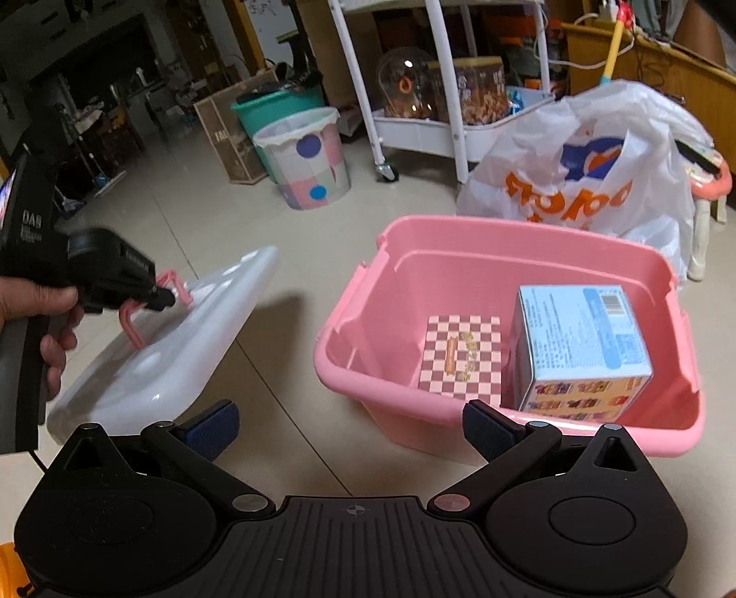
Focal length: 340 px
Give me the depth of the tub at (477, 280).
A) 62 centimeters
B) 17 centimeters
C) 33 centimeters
C
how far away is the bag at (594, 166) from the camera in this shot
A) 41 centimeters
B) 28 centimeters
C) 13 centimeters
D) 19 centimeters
B
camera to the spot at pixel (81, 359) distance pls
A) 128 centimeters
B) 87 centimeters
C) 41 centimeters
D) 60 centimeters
D
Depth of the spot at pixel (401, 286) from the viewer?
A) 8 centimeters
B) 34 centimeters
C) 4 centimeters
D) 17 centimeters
B
